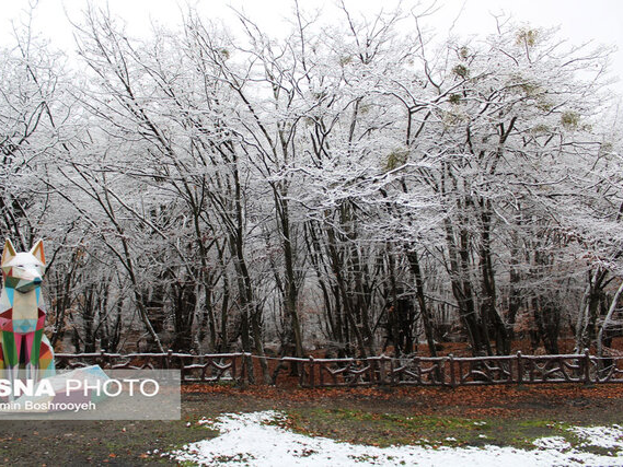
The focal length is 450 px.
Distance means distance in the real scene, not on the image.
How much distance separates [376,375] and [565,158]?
871 cm

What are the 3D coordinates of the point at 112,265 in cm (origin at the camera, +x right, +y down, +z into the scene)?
(-674, 107, 1500)

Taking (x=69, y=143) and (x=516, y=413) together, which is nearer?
(x=516, y=413)

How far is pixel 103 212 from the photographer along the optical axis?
1341 cm

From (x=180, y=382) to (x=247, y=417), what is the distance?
4.26 metres

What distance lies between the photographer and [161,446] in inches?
236

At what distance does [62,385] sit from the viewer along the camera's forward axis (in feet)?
25.3

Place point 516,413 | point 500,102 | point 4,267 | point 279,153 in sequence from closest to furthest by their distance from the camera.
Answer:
point 4,267
point 516,413
point 500,102
point 279,153

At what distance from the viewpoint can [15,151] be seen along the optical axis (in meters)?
10.7

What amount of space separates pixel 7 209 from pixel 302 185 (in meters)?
7.34

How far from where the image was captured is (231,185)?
13.1 metres

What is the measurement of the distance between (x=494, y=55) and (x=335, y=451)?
400 inches

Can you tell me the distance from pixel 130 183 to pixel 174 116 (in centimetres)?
377

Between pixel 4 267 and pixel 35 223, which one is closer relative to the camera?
pixel 4 267

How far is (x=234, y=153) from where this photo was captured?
1136 cm

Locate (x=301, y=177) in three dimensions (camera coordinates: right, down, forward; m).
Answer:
(-0.26, -1.45, 11.60)

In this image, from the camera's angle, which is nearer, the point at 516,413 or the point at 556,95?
the point at 516,413

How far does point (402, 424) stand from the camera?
794 cm

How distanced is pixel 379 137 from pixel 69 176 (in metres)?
8.60

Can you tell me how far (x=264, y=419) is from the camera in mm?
7706

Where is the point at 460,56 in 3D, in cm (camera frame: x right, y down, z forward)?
(388, -463, 1180)

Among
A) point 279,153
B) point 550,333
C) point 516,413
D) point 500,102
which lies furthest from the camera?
point 550,333

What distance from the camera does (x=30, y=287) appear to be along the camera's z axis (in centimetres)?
713
